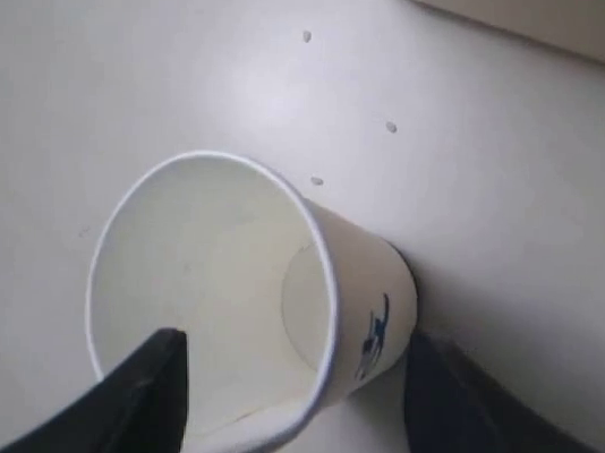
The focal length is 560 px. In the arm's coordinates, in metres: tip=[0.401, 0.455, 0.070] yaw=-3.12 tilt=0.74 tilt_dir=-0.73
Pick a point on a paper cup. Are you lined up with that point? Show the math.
Paper cup: pixel (295, 302)
Going straight down, the gripper lands at: (348, 357)
Gap right in the image ~ -0.054 m
Gap up in the image ~ 0.011 m
Image right, in the arm's axes = (cos(yaw), sin(yaw)) = (cos(-3.12), sin(-3.12)) = (-1.000, -0.022)
Image up, in the arm's axes = (-sin(yaw), cos(yaw)) = (0.022, -1.000)
Move = gap right * image right + gap up * image up = -0.054 * (-1.000, -0.022) + 0.011 * (0.022, -1.000) = (0.054, -0.010) m
Goal = tip + move = (0.401, 0.455) + (0.054, -0.010) = (0.455, 0.445) m
Distance to move = sqrt(0.054**2 + (-0.010)**2) = 0.055 m
Lined up (within 0.02 m)? 0.055 >= 0.02, so no
